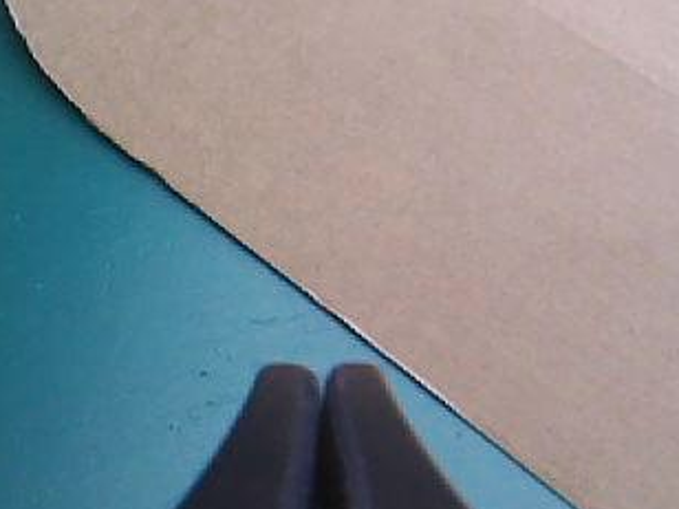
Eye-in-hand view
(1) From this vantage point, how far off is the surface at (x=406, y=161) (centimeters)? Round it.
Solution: 31 centimeters
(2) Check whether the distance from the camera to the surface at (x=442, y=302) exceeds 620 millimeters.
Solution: no
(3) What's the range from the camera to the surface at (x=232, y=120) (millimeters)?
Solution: 315 millimeters
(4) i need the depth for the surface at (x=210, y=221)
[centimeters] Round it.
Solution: 30 centimeters
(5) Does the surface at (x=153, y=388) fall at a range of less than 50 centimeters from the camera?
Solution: yes
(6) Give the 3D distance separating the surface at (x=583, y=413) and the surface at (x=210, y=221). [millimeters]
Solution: 112 millimeters
